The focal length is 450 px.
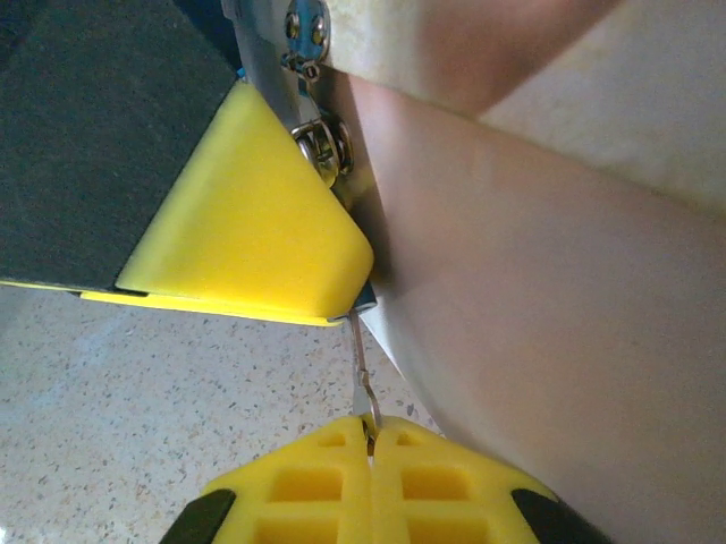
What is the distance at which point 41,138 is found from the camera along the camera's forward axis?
5.7cm

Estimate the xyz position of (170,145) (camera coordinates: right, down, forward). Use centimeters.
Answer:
(-2.7, -1.8, 6.1)

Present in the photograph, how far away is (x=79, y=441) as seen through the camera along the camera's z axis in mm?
257

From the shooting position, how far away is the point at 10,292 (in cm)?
44.5

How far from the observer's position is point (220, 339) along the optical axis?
0.262m

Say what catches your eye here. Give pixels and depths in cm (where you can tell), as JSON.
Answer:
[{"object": "key", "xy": [360, 368]}, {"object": "bench", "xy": [136, 396], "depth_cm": 26.2}]

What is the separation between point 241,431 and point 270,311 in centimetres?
16.1

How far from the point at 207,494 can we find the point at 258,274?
0.033m

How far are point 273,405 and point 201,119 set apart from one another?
17.6cm

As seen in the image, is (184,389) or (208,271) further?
(184,389)

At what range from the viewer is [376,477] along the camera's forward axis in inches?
2.65

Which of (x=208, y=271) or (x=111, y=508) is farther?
(x=111, y=508)

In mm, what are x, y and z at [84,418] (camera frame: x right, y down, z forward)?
(-171, 87, 269)

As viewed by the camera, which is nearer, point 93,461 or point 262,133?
point 262,133

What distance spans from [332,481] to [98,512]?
0.691 feet

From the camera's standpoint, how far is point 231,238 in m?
0.065

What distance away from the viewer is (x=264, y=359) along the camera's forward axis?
0.775 ft

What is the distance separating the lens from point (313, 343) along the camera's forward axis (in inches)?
9.01
